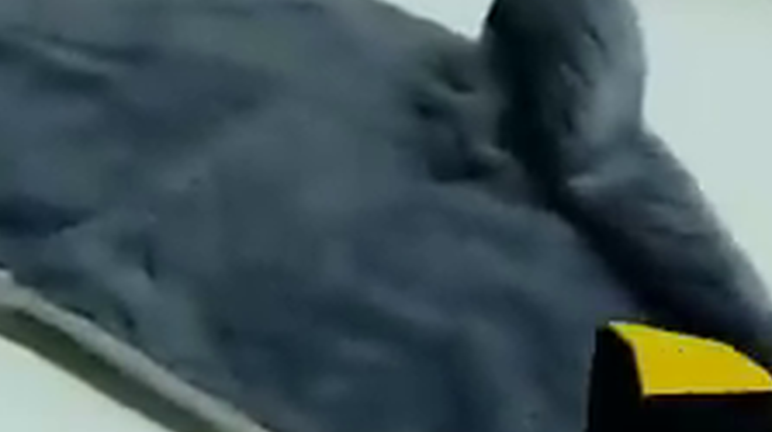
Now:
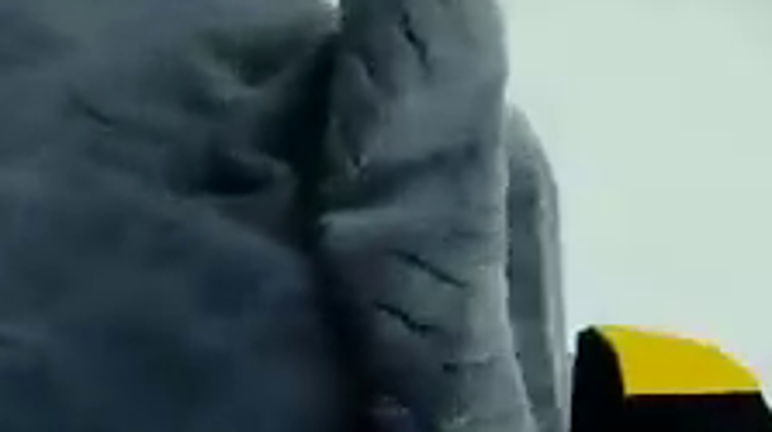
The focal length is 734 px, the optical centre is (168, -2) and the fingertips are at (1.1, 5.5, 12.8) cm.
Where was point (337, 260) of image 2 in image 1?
[590, 211]
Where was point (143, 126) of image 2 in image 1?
[389, 133]
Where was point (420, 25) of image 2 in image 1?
[600, 31]
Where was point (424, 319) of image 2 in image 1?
[686, 233]
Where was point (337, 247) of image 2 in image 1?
[585, 202]
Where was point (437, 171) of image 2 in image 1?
[625, 141]
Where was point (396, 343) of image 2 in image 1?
[674, 254]
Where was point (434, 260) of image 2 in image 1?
[668, 196]
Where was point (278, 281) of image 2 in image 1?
[552, 234]
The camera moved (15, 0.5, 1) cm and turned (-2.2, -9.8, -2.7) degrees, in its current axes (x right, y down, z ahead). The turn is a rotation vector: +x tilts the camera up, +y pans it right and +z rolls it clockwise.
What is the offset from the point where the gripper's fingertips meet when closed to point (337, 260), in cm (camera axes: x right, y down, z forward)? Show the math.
Match in image 1: (590, 211)
Lens distortion: too large to triangulate
Depth by eye ≈ 20.8 cm
Right of the camera ≈ 5.1 cm
Down from the camera ≈ 7.9 cm
Offset = (right, down, depth) − fingertips = (5.1, 7.9, 20.8) − (1.1, 5.5, 12.8) = (4.0, 2.4, 8.0) cm
Between the fingers? no
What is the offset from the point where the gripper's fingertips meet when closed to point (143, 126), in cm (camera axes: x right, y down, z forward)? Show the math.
Match in image 1: (389, 133)
Lens distortion: small
Corrected for the turn = (389, 133) rotated by (2.2, 9.8, 2.7) degrees = (526, 126)
Disparity in x = 526 − 143 = 383 px
Pixels from centre = 526 − 168 = 358 px
Depth = (focal length × move right − pixels from centre × move ahead) / disparity = (734 × 15 − 358 × 1) / 383 = (11010 − 358) / 383 = 10652 / 383 = 27.8 cm
Right of the camera = (x − centre x) × depth / focal length = (143 − 168) × 27.8 / 734 = -0.9 cm
Down from the camera = (y − centre y) × depth / focal length = (126 − (-2)) × 27.8 / 734 = 4.8 cm
Offset = (right, down, depth) − fingertips = (-0.9, 4.8, 27.8) − (1.1, 5.5, 12.8) = (-2.0, -0.7, 15.0) cm
Between the fingers? no
